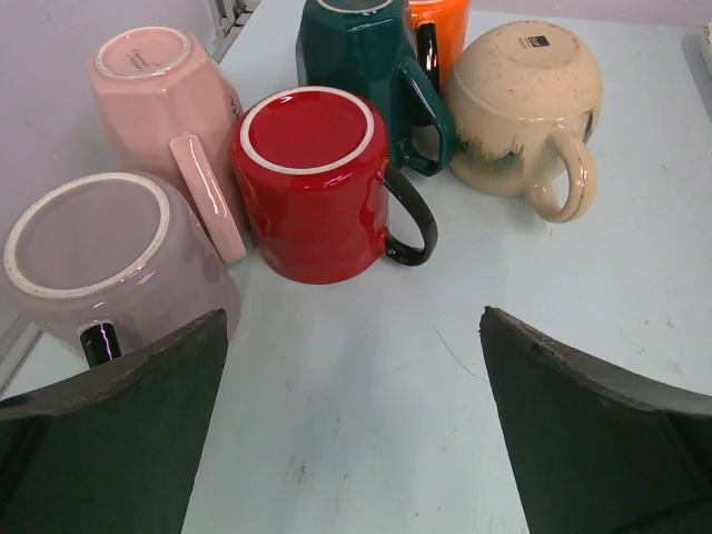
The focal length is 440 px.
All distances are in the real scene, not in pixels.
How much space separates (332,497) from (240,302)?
12.3 centimetres

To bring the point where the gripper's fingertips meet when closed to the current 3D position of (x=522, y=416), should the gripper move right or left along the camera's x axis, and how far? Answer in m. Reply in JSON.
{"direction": "right", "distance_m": 0.046}

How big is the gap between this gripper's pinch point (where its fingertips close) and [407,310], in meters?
0.116

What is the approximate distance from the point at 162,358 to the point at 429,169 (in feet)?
0.768

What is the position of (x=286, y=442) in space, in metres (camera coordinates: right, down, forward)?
(-0.037, 0.088, 0.221)

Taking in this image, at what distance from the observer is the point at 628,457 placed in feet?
0.232

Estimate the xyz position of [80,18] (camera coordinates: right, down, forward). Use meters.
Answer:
(-0.206, -0.186, 0.318)

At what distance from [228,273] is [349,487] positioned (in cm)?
13.7

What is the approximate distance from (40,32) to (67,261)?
0.697 ft

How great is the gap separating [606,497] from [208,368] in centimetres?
10.8

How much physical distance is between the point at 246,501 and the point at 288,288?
0.390 ft

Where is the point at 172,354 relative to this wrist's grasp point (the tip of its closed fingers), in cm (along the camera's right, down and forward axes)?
(-4.5, 0.4, -4.0)

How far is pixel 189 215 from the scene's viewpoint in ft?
0.659

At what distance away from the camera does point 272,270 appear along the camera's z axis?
27.9cm

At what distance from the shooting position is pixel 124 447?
0.087 metres

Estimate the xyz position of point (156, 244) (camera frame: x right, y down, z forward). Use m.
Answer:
(-0.086, -0.011, 0.182)

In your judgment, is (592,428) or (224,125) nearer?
(592,428)

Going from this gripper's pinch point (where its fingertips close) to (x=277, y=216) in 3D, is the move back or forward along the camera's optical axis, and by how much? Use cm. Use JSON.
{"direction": "forward", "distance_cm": 7.5}

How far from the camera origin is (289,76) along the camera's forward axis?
1.310 ft

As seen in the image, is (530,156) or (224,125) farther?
(530,156)

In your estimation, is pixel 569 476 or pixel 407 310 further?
pixel 407 310

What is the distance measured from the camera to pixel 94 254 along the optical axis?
18.3 cm

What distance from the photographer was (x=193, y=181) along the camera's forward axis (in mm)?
229

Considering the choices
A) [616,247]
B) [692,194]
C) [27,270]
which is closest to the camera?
[27,270]

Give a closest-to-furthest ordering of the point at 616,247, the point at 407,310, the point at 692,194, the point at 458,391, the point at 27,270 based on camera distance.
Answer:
1. the point at 27,270
2. the point at 458,391
3. the point at 407,310
4. the point at 616,247
5. the point at 692,194

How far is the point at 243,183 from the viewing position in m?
0.221

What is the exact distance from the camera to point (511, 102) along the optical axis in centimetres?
26.1
